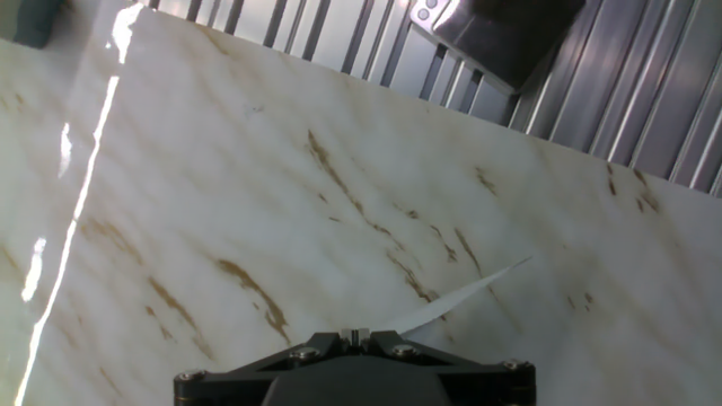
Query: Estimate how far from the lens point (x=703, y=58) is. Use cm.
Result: 47.0cm
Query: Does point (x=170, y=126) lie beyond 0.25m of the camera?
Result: yes
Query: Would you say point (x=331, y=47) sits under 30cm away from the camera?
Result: no
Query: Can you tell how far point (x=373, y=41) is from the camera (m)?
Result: 0.489m
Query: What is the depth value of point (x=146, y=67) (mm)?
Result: 504mm
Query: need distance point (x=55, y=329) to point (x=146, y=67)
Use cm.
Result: 28.8cm
